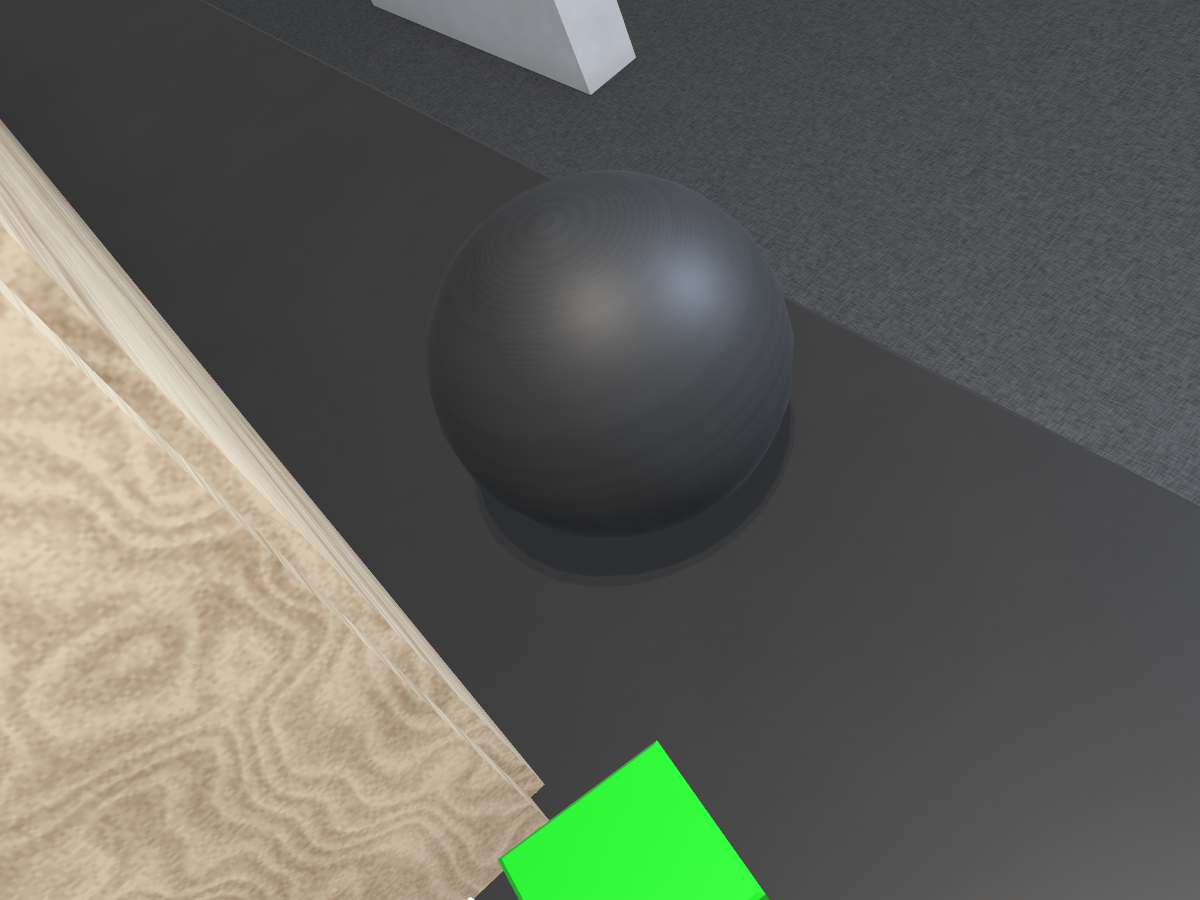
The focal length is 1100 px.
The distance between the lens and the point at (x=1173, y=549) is 0.194 metres.
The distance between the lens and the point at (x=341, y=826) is 0.164 metres.
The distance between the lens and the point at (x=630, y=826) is 0.155 metres.
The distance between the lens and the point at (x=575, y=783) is 0.204 metres.
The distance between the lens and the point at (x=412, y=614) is 0.240 metres.
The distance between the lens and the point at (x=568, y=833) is 0.157 metres.
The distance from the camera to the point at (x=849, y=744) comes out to 0.192 metres.
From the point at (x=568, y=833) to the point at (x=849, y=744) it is 0.060 metres.
